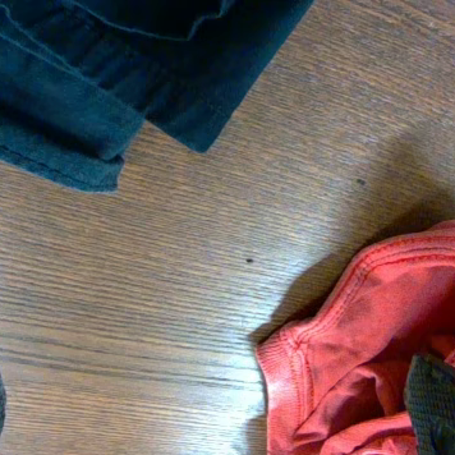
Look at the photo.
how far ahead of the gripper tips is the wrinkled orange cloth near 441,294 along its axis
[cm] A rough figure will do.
About 8cm.

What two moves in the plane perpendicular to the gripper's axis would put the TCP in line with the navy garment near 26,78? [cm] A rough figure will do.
4cm left, then 6cm up.

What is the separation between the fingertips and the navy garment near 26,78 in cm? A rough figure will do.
About 8cm.

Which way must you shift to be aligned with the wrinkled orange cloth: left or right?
right

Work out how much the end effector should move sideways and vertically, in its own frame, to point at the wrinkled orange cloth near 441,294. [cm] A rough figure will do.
10cm right, then 3cm down.

